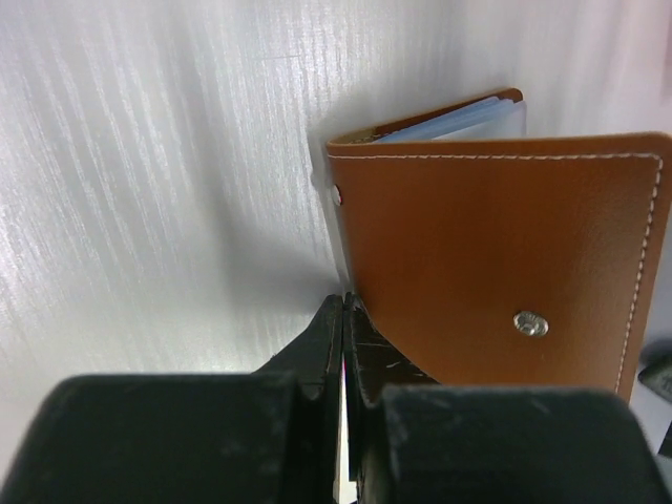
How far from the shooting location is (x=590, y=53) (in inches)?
5.98

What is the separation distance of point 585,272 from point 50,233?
131 mm

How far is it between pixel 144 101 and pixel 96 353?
74 millimetres

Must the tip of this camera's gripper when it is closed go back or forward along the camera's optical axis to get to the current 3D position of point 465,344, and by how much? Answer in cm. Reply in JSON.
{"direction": "back", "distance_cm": 2.3}

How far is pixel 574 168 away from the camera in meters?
0.08

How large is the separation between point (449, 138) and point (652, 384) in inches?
3.47

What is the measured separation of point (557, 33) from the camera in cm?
14.2

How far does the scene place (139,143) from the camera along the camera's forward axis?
0.10 metres

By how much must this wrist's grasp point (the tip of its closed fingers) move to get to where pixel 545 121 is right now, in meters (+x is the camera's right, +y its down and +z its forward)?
(0.078, -0.070, 0.008)

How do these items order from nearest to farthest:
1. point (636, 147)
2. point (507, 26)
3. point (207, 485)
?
point (207, 485)
point (636, 147)
point (507, 26)

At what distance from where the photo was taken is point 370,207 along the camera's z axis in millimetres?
120

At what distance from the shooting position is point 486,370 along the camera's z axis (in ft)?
0.42

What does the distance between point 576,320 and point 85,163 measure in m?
0.13

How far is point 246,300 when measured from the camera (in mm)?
134

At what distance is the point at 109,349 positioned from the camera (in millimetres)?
121

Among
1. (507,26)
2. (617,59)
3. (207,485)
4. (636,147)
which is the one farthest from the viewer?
(617,59)

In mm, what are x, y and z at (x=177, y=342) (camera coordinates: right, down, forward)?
(-52, 29, 130)

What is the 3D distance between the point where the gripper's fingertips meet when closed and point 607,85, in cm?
13.7

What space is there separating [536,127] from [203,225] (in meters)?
0.13

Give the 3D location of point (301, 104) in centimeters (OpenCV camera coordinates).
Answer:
(-1.1, -4.2, 11.6)

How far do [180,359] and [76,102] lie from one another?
0.08 metres

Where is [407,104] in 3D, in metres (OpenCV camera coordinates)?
(0.021, -0.047, 0.130)

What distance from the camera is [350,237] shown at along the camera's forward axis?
0.13m

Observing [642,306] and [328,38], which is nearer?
[642,306]

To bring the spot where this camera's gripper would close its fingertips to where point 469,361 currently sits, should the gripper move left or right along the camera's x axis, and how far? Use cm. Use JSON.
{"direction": "right", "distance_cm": 4.0}

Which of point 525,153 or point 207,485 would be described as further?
point 525,153
